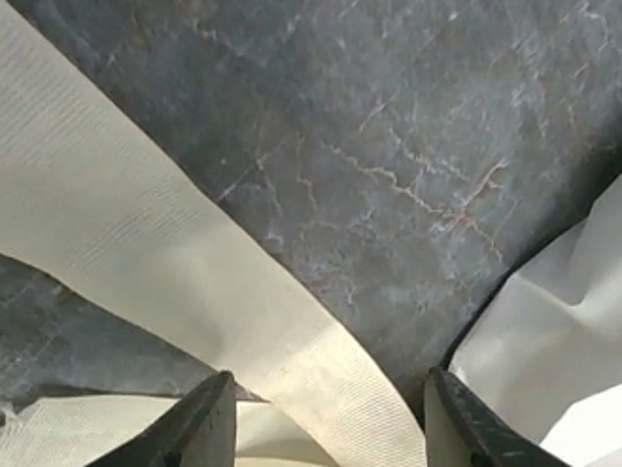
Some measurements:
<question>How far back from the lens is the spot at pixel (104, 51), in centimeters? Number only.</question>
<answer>9.5</answer>
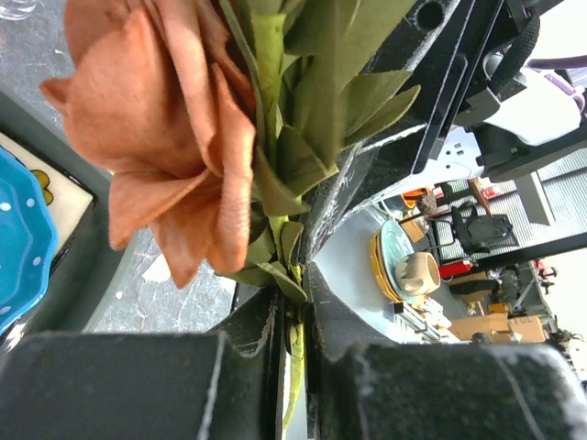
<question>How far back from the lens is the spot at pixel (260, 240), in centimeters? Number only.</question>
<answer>10.1</answer>
